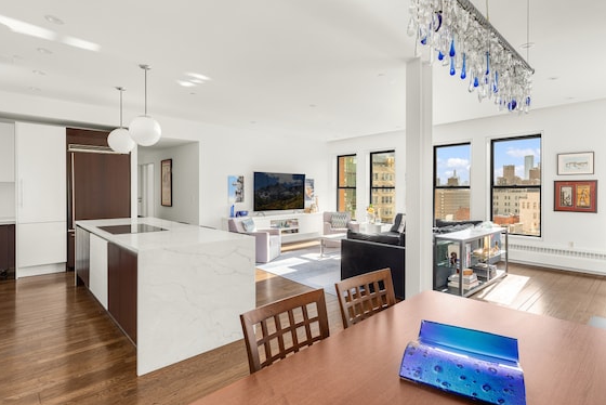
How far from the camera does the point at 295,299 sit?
4.57 feet

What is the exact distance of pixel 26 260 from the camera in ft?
15.9

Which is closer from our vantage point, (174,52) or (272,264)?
(174,52)

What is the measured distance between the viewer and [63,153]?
5.11m

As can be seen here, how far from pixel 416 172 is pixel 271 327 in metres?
2.12

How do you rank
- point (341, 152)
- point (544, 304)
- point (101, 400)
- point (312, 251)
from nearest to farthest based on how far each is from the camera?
point (101, 400)
point (544, 304)
point (312, 251)
point (341, 152)

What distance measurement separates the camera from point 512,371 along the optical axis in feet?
3.15

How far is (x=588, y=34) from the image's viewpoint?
2.97m

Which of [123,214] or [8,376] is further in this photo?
[123,214]

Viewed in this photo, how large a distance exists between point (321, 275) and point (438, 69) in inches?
125

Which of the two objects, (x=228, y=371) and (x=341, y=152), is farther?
(x=341, y=152)

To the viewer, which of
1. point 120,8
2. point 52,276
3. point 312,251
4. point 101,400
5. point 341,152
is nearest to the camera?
point 101,400

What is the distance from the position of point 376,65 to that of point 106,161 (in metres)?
4.41

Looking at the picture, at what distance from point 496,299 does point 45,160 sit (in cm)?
636

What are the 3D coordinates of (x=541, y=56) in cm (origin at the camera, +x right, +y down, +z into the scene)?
(242, -148, 348)

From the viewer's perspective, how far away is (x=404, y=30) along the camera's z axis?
2959mm

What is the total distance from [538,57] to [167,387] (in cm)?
443

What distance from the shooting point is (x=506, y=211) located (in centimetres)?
630

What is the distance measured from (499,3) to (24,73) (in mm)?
4873

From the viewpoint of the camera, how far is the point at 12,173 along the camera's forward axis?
4.89 meters

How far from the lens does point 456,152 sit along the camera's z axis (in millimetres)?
7060

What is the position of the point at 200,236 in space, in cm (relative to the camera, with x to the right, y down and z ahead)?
(-89, 29, 299)

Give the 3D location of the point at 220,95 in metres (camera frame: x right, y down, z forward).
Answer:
(-1.20, -1.54, 4.91)
